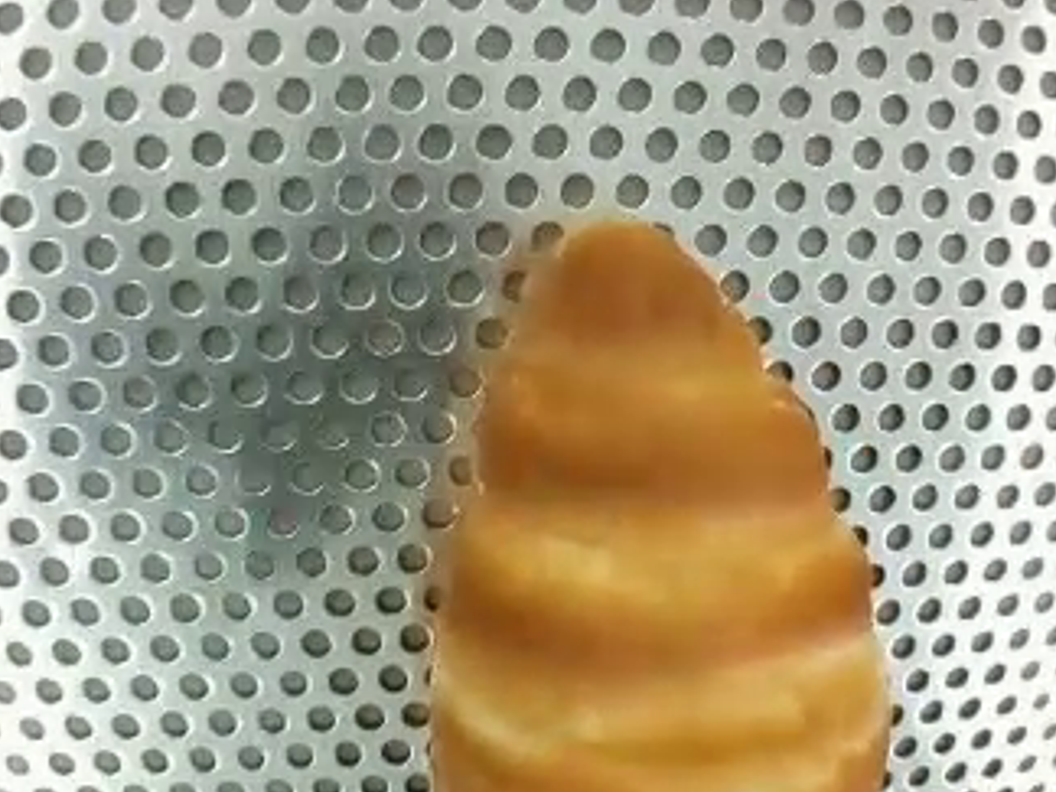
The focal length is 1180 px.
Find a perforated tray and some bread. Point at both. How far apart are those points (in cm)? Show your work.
Perforated tray: pixel (112, 109), depth ≈ 15.3 cm
Bread: pixel (663, 712), depth ≈ 14.6 cm
Offset in the image plane ≈ 11.1 cm
Depth offset = 15.3 - 14.6 = 0.7 cm
Distance = sqrt(offset in the image plane^2 + depth offset^2) = sqrt(11.1^2 + 0.7^2) = 11.1 cm
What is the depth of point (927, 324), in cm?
17.7
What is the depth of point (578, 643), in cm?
14.6
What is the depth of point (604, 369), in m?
0.15
